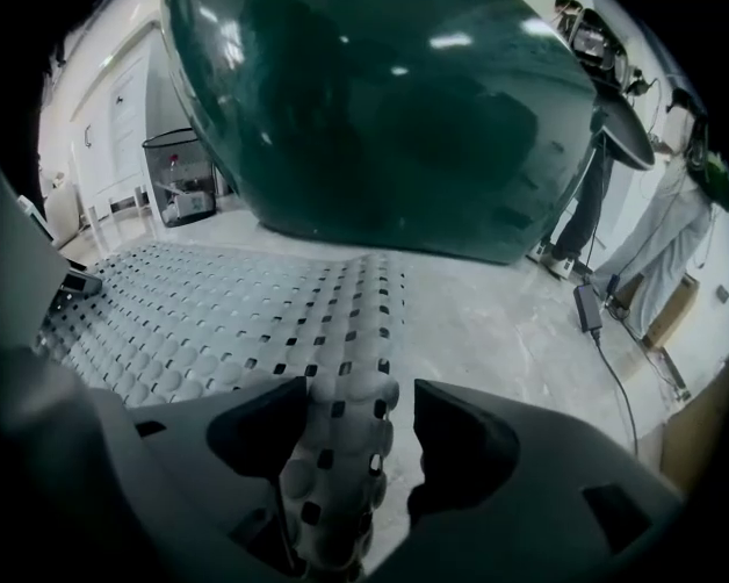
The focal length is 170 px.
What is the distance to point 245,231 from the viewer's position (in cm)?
35.3

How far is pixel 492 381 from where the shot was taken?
147mm

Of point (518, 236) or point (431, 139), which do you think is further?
point (518, 236)

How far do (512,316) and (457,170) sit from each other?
0.249 meters

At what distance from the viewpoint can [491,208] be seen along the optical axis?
27.0cm

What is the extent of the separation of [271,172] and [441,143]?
0.255 m

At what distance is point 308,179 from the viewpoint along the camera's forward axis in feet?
0.766

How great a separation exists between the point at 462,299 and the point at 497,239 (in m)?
0.212

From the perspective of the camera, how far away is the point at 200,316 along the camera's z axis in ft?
0.397

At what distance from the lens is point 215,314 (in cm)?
12.6

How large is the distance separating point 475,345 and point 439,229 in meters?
0.221

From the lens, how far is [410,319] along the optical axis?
20.3 cm

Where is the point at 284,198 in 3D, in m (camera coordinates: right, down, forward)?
(-0.135, -0.160, 0.263)

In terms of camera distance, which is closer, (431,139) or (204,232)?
(431,139)

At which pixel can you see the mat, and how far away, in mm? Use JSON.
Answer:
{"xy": [202, 319], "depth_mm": 120}

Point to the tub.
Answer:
(387, 110)

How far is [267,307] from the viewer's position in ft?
0.461

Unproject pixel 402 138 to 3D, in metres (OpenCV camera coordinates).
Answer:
(0.050, -0.201, 0.185)

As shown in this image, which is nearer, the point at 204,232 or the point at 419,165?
the point at 419,165
